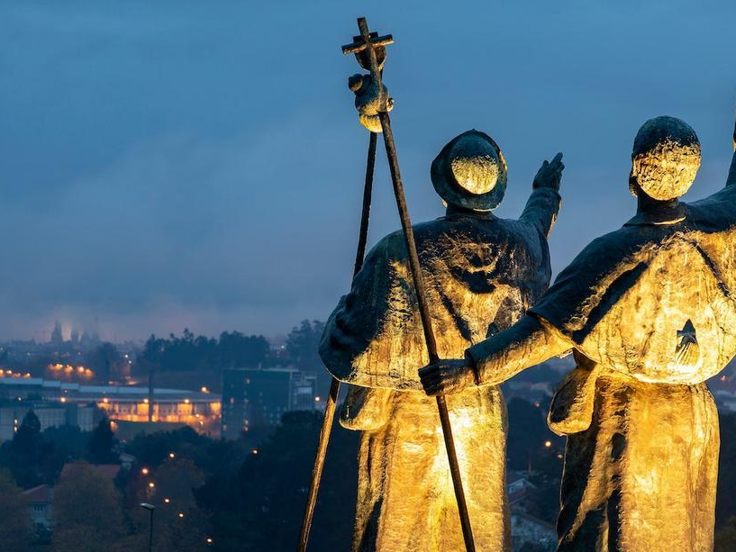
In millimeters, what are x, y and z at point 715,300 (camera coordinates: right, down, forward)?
(1928, 135, 9772)

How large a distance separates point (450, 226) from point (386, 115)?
1025 millimetres

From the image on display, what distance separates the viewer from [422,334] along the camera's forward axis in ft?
36.9

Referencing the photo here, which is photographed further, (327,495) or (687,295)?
(327,495)

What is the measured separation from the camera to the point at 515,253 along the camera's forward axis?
37.6 ft

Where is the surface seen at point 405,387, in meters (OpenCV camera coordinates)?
(0.24, 0.72, 11.27)

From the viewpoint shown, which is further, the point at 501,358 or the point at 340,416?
the point at 340,416

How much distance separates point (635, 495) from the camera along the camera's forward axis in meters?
9.79

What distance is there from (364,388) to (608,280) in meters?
2.40

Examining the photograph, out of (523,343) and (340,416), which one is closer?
(523,343)

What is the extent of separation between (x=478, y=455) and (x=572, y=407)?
1717mm

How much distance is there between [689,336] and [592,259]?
677 mm

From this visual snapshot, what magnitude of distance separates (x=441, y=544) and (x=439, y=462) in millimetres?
532

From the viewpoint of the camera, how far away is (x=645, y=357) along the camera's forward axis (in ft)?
31.7

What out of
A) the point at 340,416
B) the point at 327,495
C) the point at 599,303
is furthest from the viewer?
the point at 327,495

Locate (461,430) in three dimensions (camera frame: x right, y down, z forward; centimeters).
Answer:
(61, 101, 1140)

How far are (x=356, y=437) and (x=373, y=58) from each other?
5992 cm

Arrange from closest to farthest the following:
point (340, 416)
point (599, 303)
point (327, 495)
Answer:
point (599, 303)
point (340, 416)
point (327, 495)

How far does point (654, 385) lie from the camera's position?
32.3ft

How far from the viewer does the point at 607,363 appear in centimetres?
973

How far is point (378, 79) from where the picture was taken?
1076 cm

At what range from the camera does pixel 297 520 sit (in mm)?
67183

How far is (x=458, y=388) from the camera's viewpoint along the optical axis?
995 centimetres
